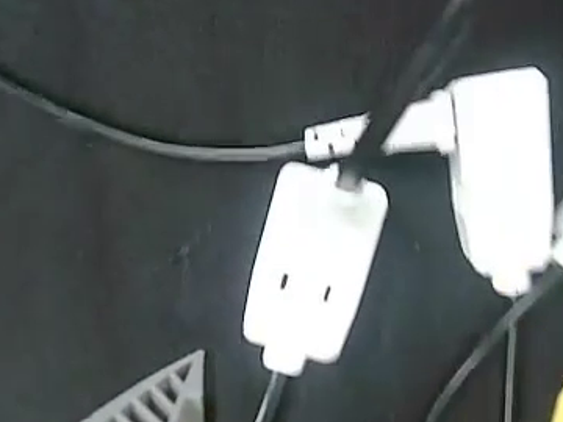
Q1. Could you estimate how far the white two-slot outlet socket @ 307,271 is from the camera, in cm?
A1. Roughly 18.2 cm.

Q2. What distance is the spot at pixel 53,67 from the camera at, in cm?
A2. Roughly 20.0 cm.

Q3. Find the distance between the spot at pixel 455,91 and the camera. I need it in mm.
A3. Roughly 170 mm.

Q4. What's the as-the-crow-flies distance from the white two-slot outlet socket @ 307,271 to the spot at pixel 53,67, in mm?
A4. Roughly 91 mm.

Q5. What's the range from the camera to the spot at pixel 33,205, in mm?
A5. Roughly 204 mm.

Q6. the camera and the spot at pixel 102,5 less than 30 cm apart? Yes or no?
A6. Yes.

